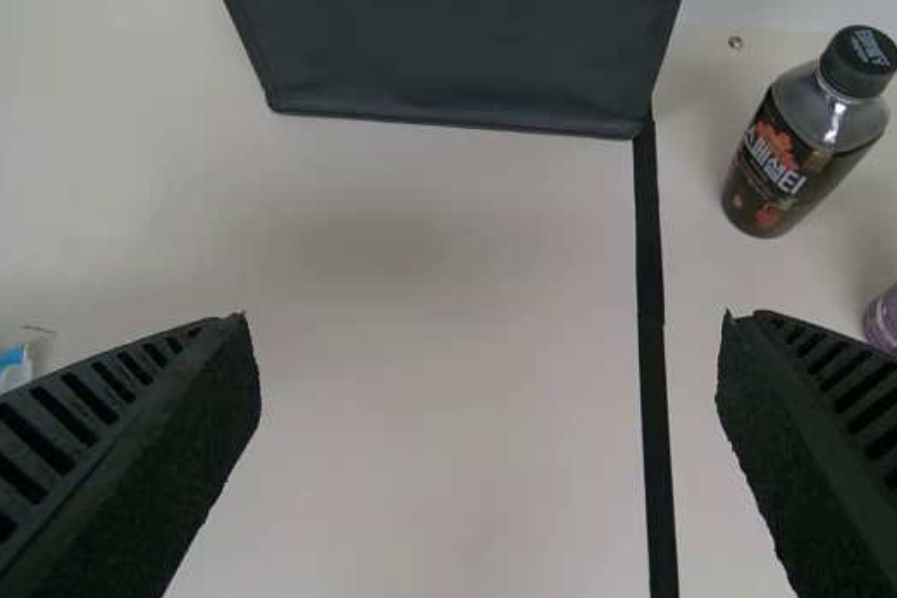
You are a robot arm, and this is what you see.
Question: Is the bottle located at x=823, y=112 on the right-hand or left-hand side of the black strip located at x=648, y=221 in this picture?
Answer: Right

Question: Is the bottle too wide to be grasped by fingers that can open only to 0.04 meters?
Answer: Yep

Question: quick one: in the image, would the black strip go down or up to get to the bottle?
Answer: Up

